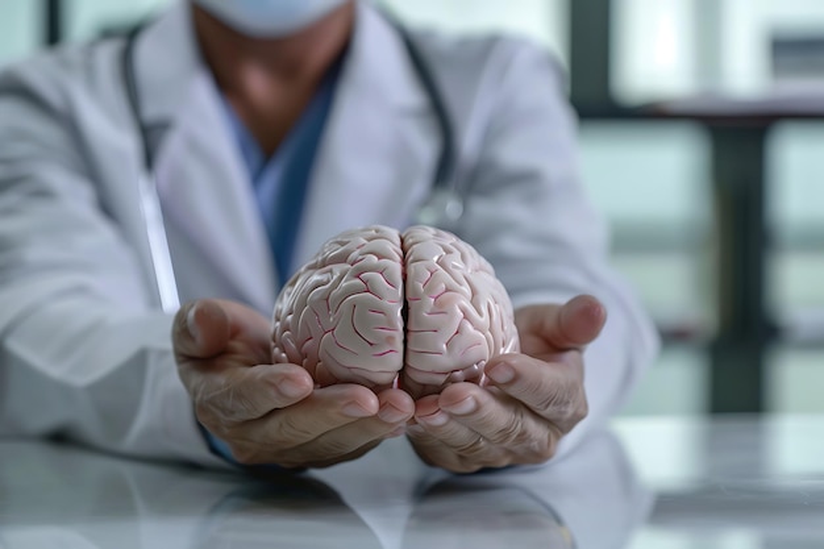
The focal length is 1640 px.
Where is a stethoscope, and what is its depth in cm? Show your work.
Position in the image: (150, 199)
Edges: (140, 191), (453, 149)
Size in the image = √((453 - 140)² + (191 - 149)²) = 316 px
Real size ≈ 27.5 cm
Depth = focal length × real size / size in the image = 1640 × 27.5 / 316 = 142.7 cm
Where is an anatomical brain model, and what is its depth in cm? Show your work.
Position in the image: (394, 312)
Edges: (275, 315), (510, 310)
Size in the image = √((510 - 275)² + (315 - 310)²) = 235 px
Real size ≈ 13.4 cm
Depth = focal length × real size / size in the image = 1640 × 13.4 / 235 = 93.5 cm
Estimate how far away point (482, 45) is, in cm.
154.4
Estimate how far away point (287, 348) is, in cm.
96.1
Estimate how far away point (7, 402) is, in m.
1.256
